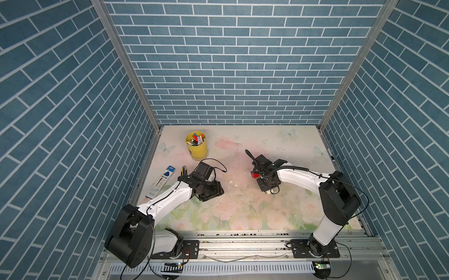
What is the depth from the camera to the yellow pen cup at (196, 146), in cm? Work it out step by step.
Edge pixels: (196, 131), (196, 160)
True size: about 17.2 cm
Size in pixels = 160 - 131 = 29 px
Focal length: about 170 px
Depth = focal length * true size / size in pixels = 170 * 17.2 / 29 = 100.8 cm
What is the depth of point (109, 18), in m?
0.750
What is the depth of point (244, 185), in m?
0.957
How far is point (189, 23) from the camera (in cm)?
77.5
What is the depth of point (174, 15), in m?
0.748
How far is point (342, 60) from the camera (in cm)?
90.9
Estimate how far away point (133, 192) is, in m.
0.975
